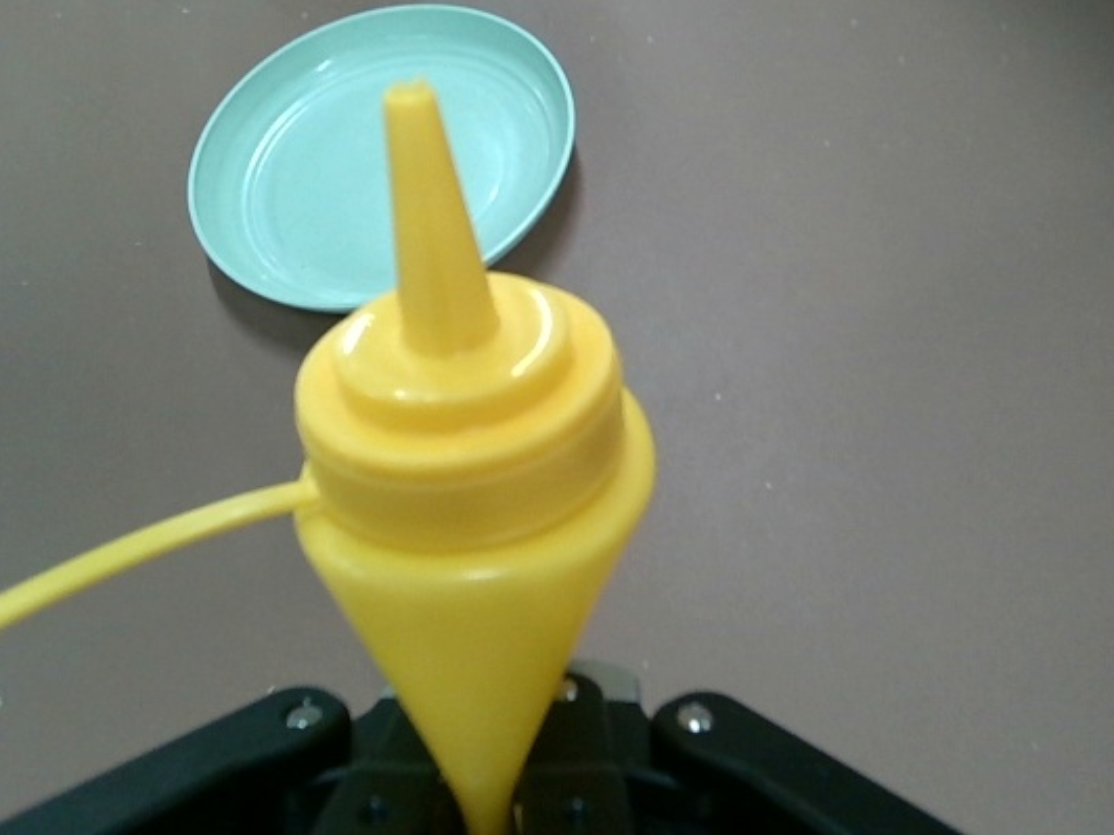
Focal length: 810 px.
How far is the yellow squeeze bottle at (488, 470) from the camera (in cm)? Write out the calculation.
Real size: about 4.2 cm
Edge pixels: (298, 411), (640, 518)
Apparent size = sqrt((640 - 298)^2 + (518 - 411)^2) = 358 px
Distance = focal length * real size / apparent size = 810 * 4.2 / 358 = 9.5 cm
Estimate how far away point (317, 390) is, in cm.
9.4
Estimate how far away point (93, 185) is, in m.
0.449
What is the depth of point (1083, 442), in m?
0.316
